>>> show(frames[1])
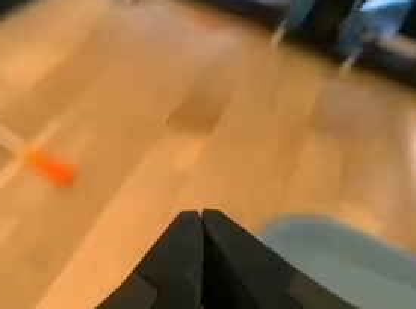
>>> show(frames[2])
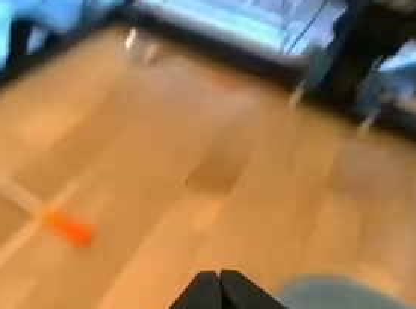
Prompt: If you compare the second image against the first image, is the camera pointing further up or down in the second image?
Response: up

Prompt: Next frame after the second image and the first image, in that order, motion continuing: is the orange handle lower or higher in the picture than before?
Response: higher

